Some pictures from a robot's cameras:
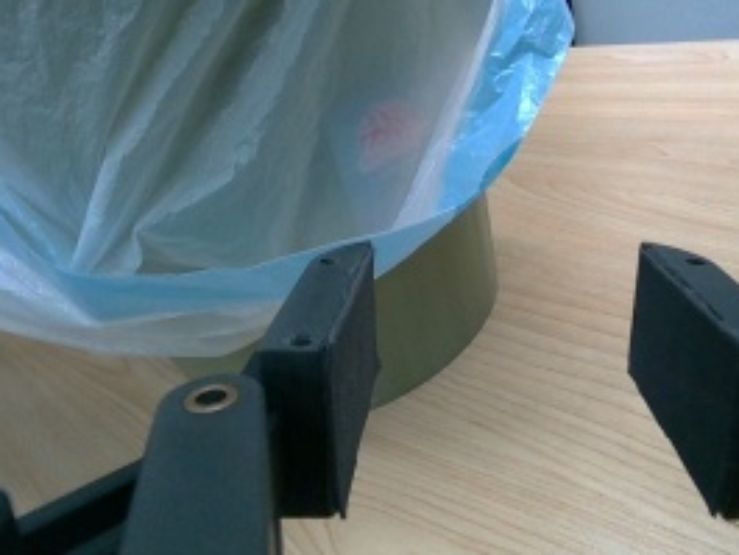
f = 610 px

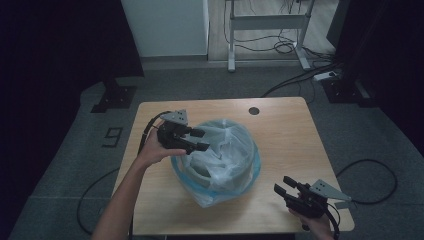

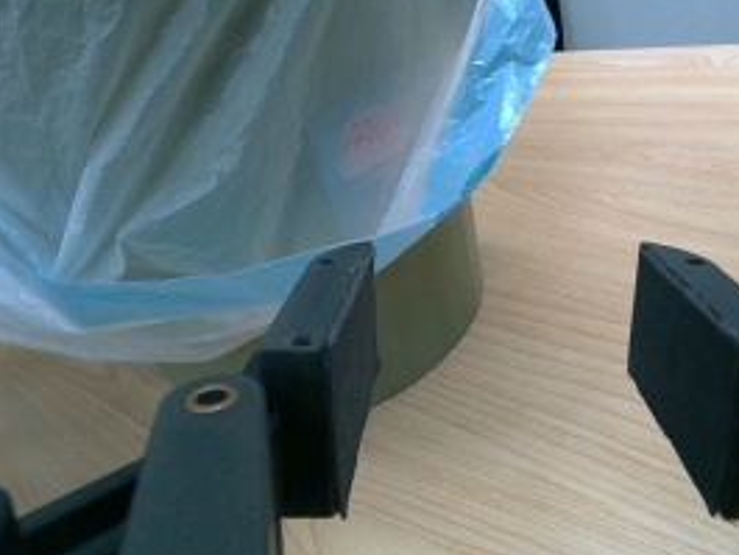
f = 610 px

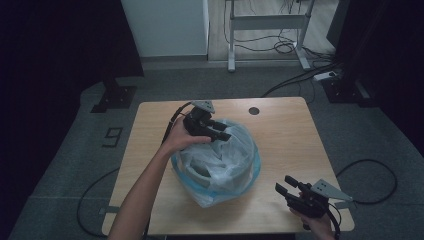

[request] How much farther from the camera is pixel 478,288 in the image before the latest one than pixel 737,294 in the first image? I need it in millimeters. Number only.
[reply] 207
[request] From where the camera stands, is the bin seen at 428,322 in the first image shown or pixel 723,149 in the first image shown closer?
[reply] bin seen at 428,322 in the first image shown
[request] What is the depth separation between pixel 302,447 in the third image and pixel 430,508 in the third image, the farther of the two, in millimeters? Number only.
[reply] 127
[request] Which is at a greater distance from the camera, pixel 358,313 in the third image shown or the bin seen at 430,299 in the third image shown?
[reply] bin seen at 430,299 in the third image shown
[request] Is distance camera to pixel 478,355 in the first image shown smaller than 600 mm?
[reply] Yep
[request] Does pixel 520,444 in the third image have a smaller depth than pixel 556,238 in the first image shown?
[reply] Yep
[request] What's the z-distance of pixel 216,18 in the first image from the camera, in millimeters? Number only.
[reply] 159
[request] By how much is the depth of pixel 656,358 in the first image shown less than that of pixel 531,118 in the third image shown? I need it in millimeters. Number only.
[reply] 371
